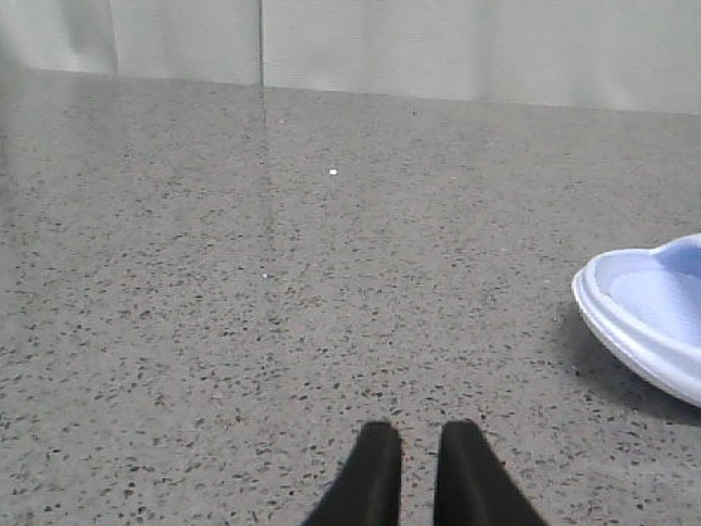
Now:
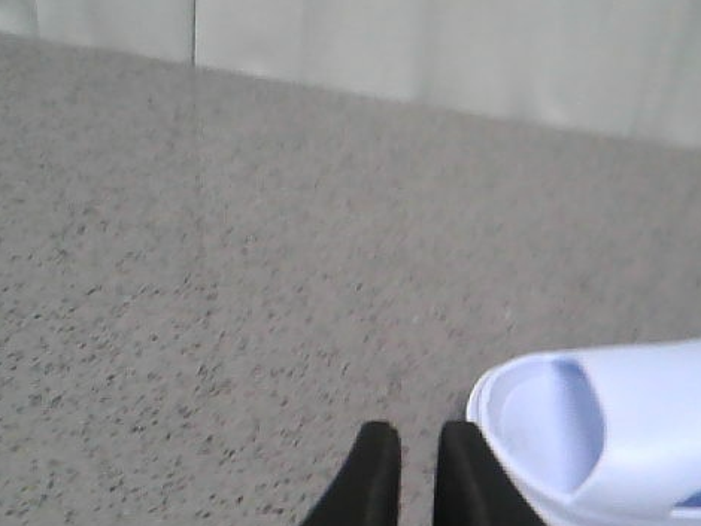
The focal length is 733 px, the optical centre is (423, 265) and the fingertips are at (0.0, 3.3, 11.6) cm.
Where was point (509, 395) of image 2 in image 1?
[614, 280]
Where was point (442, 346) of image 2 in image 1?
[534, 268]
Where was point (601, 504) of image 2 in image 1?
out of view
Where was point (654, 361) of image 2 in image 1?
out of view
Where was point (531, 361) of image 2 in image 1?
[635, 253]
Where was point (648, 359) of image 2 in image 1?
out of view
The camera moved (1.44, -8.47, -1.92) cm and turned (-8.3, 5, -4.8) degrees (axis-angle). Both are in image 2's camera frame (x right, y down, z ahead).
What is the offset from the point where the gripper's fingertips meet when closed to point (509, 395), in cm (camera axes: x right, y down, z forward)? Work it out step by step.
In image 1: (614, 280)
Lens distortion: small
With the camera's turn undone = (614, 280) rotated by (8.3, -5, 4.8) degrees = (550, 187)
Disparity in y = 187 - 395 = -208 px
Pixels from centre = 187 - 265 = -78 px
Depth = (focal length × move down - pixels from centre × move ahead) / disparity = (733 × (-8.47) - (-78) × (-1.92)) / (-208) = (-6208.51 - 149.76) / (-208) = -6358.27 / (-208) = 30.6 cm
Right of the camera = (x - centre x) × depth / focal length = (509 - 423) × 30.6 / 733 = 3.6 cm
Down from the camera = (y - centre y) × depth / focal length = (395 - 265) × 30.6 / 733 = 5.4 cm
Offset = (right, down, depth) - fingertips = (3.6, 5.4, 30.6) - (0.0, 3.3, 11.6) = (3.6, 2.1, 19.0) cm
Would the fingertips close on that exact spot? no
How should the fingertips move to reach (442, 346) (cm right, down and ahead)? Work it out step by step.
In image 1: (534, 268)
Lens distortion: small
With the camera's turn undone = (534, 268) rotated by (8.3, -5, 4.8) degrees = (474, 168)
Disparity in y = 168 - 346 = -178 px
Pixels from centre = 168 - 265 = -97 px
Depth = (focal length × move down - pixels from centre × move ahead) / disparity = (733 × (-8.47) - (-97) × (-1.92)) / (-178) = (-6208.51 - 186.24) / (-178) = -6394.75 / (-178) = 35.9 cm
Right of the camera = (x - centre x) × depth / focal length = (442 - 423) × 35.9 / 733 = 0.9 cm
Down from the camera = (y - centre y) × depth / focal length = (346 - 265) × 35.9 / 733 = 4.0 cm
Offset = (right, down, depth) - fingertips = (0.9, 4.0, 35.9) - (0.0, 3.3, 11.6) = (0.9, 0.7, 24.3) cm
Would the fingertips close on that exact spot? no
